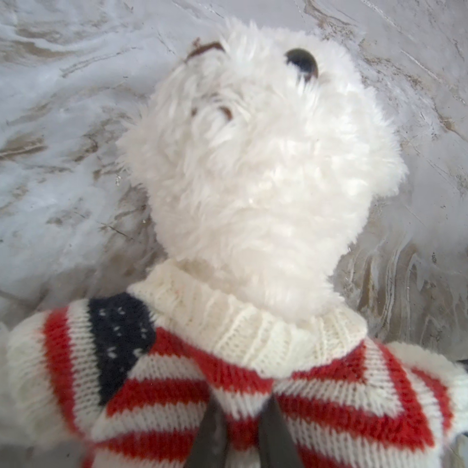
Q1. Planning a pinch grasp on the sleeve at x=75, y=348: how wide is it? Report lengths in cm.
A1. About 4.5cm.

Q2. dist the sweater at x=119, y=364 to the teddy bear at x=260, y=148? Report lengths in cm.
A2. About 7.9cm.

